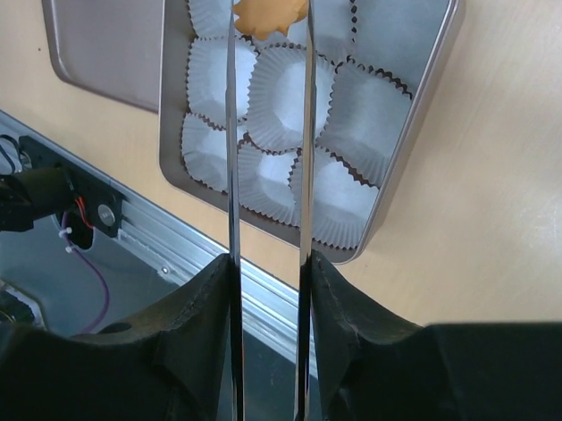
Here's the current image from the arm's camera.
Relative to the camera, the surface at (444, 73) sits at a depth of 0.221 metres.
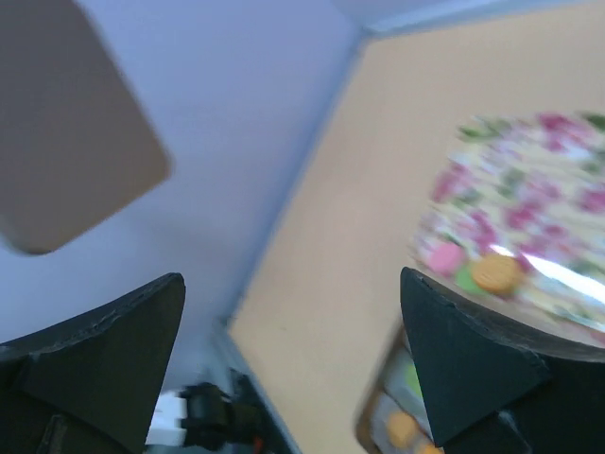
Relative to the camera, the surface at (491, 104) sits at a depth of 0.490 metres.
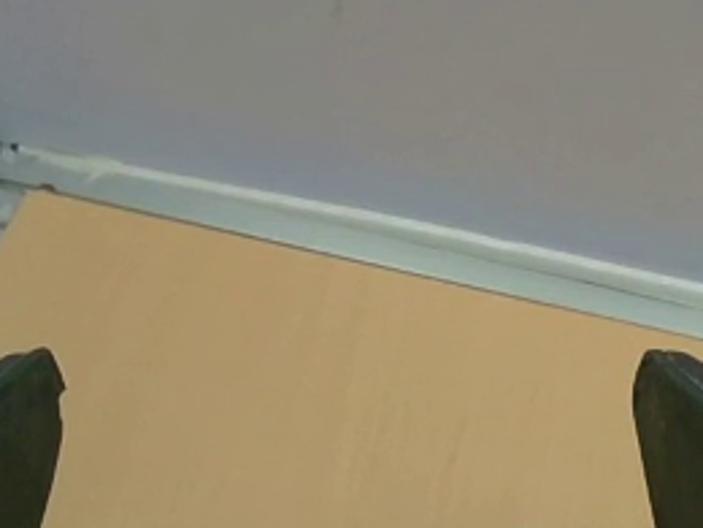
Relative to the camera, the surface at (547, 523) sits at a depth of 0.483 metres.
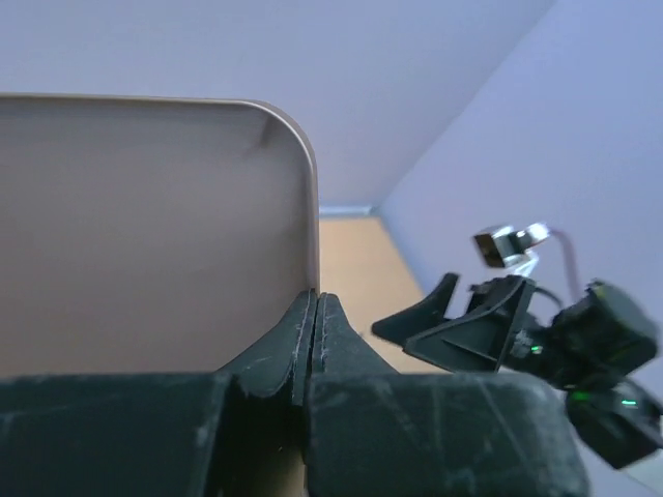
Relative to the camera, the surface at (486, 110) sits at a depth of 0.835 metres.
